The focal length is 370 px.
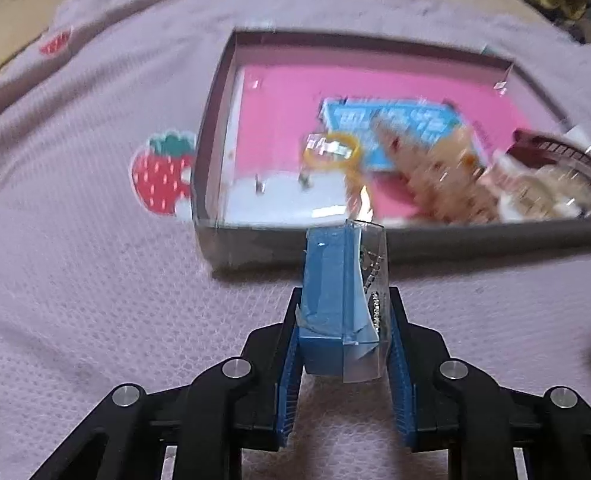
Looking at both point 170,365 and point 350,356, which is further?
point 170,365

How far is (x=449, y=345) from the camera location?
167 mm

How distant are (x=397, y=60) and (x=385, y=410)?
0.312 metres

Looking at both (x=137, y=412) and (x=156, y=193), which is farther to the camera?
(x=156, y=193)

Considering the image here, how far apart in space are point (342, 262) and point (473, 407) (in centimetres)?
5.7

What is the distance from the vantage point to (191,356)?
0.522ft

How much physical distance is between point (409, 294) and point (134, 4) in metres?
0.476

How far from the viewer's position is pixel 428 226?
165 millimetres

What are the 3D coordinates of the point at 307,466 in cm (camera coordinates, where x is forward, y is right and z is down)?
(13.3, 0.2, 9.5)

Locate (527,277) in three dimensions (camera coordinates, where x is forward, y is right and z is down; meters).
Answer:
(0.191, 0.141, 0.026)

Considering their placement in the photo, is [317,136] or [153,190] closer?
[153,190]

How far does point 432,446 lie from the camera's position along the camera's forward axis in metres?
0.064

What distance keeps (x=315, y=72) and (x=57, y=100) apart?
0.238 metres

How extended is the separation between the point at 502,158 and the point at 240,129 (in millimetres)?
188

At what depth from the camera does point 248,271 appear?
18.9 cm

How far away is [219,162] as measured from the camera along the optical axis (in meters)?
0.230

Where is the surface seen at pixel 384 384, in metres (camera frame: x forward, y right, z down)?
(0.155, 0.039, 0.067)

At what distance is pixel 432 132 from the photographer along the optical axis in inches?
10.43

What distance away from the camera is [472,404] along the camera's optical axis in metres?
0.065

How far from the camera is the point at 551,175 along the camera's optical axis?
21.7cm

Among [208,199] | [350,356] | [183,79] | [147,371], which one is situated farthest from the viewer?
[183,79]

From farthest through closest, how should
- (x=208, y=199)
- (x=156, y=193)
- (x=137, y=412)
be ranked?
(x=156, y=193) > (x=208, y=199) > (x=137, y=412)

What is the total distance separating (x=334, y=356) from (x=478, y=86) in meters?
0.354
